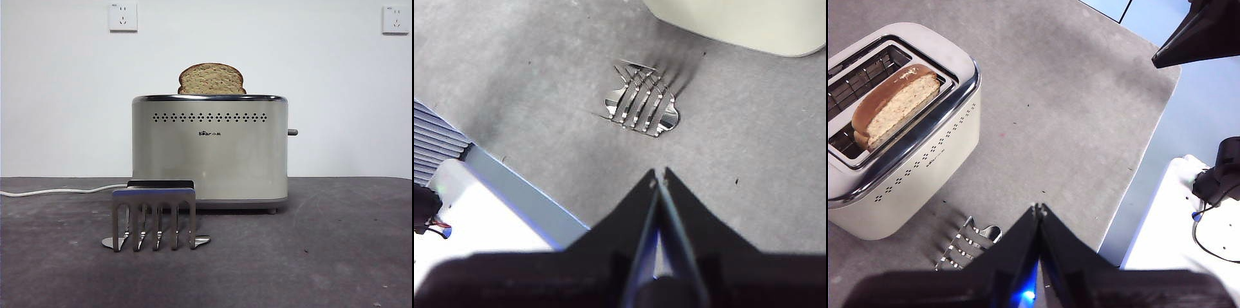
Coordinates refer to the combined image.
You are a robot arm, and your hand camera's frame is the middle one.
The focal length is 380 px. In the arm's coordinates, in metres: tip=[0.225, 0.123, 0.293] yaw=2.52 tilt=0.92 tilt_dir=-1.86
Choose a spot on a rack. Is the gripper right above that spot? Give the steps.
Rack: at (642, 102)
Going straight down, the gripper lands at: (775, 267)
Offset right in the image ~ -0.142 m
Offset up in the image ~ 0.196 m
Image right, in the arm's axes = (cos(yaw), sin(yaw)) = (cos(2.52), sin(2.52)) = (-0.813, 0.582)
Image up, in the arm's axes = (-sin(yaw), cos(yaw)) = (-0.582, -0.813)
Move = offset right * image right + offset up * image up = -0.142 * (-0.813, 0.582) + 0.196 * (-0.582, -0.813) = (0.001, -0.242) m
Target = tip + move = (0.225, 0.123) + (0.001, -0.242) = (0.226, -0.119) m
Distance to move = sqrt(0.001**2 + (-0.242)**2) = 0.242 m
Lined up (within 0.02 m)? 0.242 >= 0.02, so no
